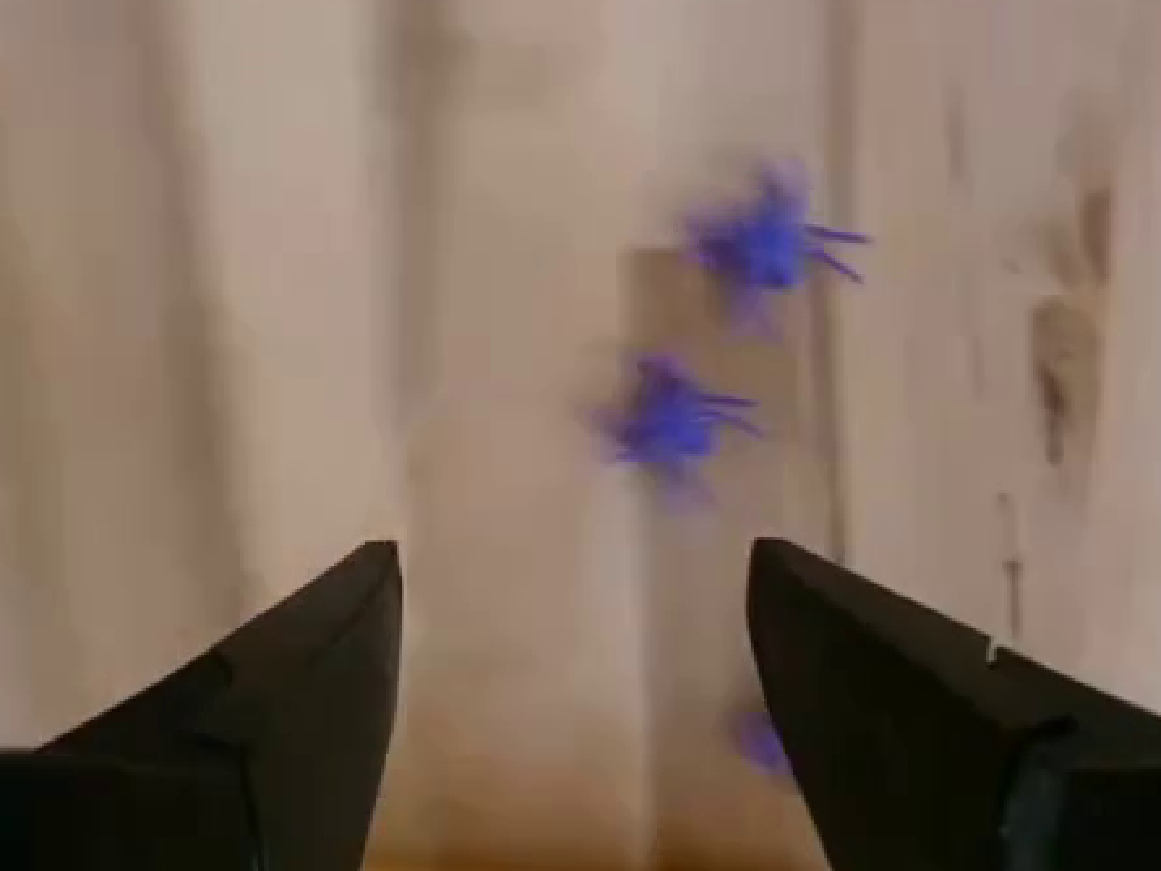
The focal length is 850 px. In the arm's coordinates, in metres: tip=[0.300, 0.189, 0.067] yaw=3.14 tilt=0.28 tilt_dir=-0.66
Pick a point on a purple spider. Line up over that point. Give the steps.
Purple spider: pixel (674, 418)
Where the gripper would land: (632, 457)
Error right in the picture ~ 0.008 m
Error up in the picture ~ 0.008 m
Picture right, in the arm's axes = (cos(yaw), sin(yaw)) = (cos(3.14), sin(3.14)) = (-1.000, 0.002)
Picture up, in the arm's axes = (-sin(yaw), cos(yaw)) = (-0.002, -1.000)
Move = error right * picture right + error up * picture up = 0.008 * (-1.000, 0.002) + 0.008 * (-0.002, -1.000) = (-0.008, -0.008) m
Goal = tip + move = (0.300, 0.189) + (-0.008, -0.008) = (0.292, 0.181) m
Length of the move = sqrt((-0.008)**2 + (-0.008)**2) = 0.011 m
Lined up before the move (within 0.02 m)? 0.011 < 0.02, so yes
